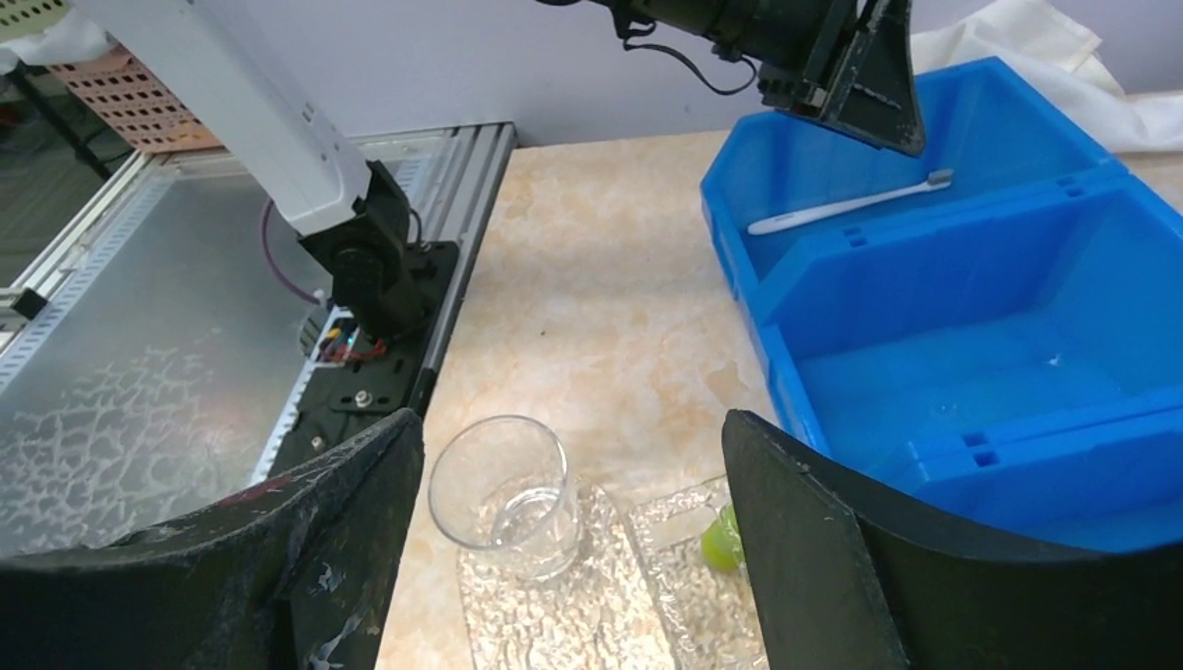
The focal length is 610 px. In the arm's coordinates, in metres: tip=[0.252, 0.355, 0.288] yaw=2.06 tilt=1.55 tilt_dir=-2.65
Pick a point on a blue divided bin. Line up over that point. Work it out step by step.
Blue divided bin: pixel (963, 313)
Spot straight below the gripper: (652, 654)
Gap right in the picture ≈ 0.244 m
Gap up in the picture ≈ 0.210 m
Picture right, in the arm's axes = (cos(yaw), sin(yaw)) = (cos(2.06), sin(2.06)) = (-0.470, 0.883)
Picture up, in the arm's axes = (-sin(yaw), cos(yaw)) = (-0.883, -0.470)
Move = gap right * picture right + gap up * picture up = 0.244 * (-0.470, 0.883) + 0.210 * (-0.883, -0.470) = (-0.300, 0.117) m
New position = tip + move = (0.252, 0.355) + (-0.300, 0.117) = (-0.048, 0.472) m
Length of the move = sqrt((-0.300)^2 + 0.117^2) = 0.322 m
Lined up already (within 0.02 m)? 0.322 >= 0.02, so no
